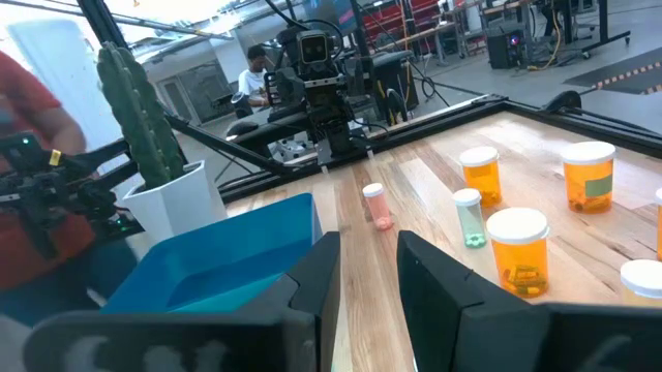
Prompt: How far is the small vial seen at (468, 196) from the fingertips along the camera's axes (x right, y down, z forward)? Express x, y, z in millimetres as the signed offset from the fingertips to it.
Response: (129, -11, 242)

